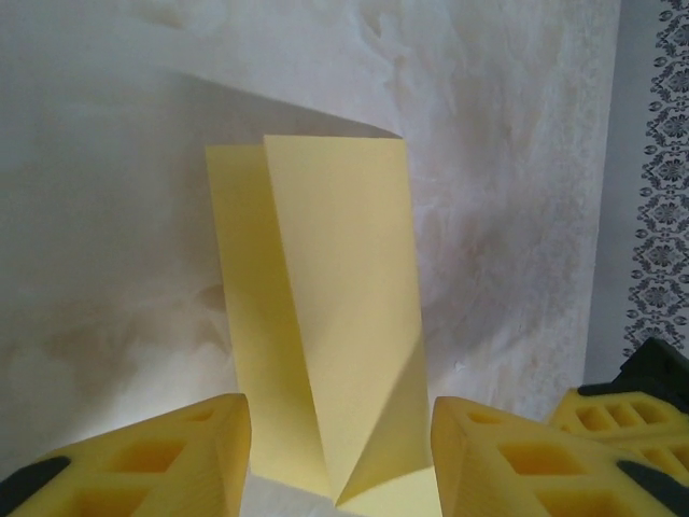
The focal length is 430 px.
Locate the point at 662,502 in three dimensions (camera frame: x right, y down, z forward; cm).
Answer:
(4.3, 3.2, 5.5)

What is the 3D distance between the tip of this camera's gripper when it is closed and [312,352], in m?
0.020

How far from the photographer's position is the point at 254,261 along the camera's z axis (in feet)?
0.358

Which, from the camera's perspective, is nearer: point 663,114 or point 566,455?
point 566,455

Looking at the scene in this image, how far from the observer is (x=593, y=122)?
484mm

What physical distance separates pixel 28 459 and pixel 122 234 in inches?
1.95

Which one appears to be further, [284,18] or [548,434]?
[284,18]

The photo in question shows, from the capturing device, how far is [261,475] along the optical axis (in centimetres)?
13.1

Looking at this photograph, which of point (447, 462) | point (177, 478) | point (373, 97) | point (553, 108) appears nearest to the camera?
point (177, 478)

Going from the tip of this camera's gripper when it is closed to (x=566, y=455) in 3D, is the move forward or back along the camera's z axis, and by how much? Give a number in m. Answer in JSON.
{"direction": "back", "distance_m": 0.026}

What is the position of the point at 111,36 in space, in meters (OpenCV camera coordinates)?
(-0.048, -0.048, 0.089)

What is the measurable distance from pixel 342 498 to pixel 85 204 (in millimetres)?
98

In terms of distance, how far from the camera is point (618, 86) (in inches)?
24.05

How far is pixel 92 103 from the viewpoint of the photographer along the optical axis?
8.8cm

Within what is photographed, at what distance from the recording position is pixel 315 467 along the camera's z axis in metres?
0.114

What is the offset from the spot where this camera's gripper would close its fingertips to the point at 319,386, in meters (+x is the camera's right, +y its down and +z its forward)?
(-0.006, -0.002, 0.016)

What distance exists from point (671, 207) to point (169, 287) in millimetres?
702

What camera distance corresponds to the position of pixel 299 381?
0.358ft

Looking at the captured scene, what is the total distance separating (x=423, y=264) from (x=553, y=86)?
0.246 metres

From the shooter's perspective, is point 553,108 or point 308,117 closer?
point 308,117

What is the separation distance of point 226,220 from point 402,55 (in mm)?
112

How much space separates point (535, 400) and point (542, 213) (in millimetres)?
178

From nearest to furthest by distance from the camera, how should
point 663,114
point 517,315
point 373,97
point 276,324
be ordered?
point 276,324
point 373,97
point 517,315
point 663,114

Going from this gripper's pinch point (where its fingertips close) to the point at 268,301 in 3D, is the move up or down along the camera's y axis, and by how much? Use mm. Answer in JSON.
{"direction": "up", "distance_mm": 24}

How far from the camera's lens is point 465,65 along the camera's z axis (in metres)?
0.218

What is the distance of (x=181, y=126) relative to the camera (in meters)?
0.104

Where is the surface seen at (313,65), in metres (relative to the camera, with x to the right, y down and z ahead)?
(-0.008, -0.063, 0.136)
